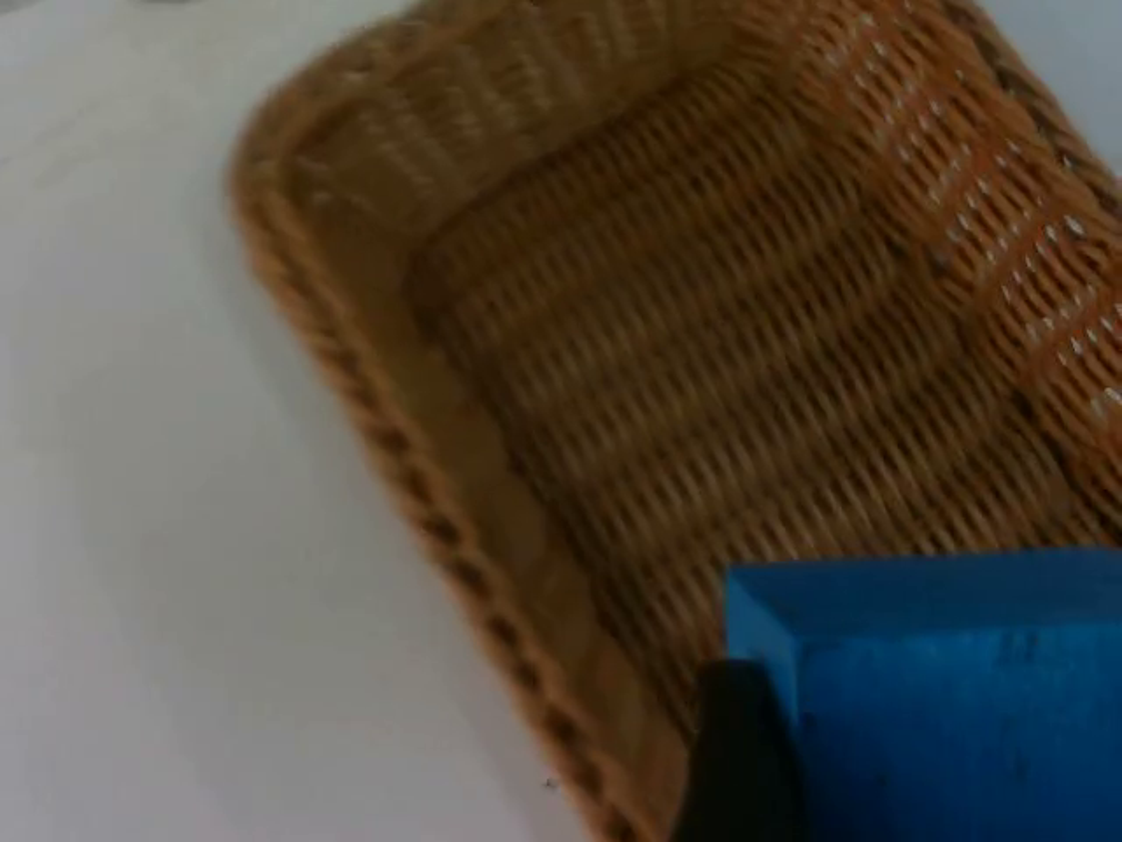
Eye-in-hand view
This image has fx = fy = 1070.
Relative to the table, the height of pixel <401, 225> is 2 cm.
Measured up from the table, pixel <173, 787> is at 0 cm.
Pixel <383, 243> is 2 cm above the table.
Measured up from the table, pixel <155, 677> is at 0 cm.
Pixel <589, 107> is 2 cm above the table.
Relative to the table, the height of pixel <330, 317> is 7 cm.
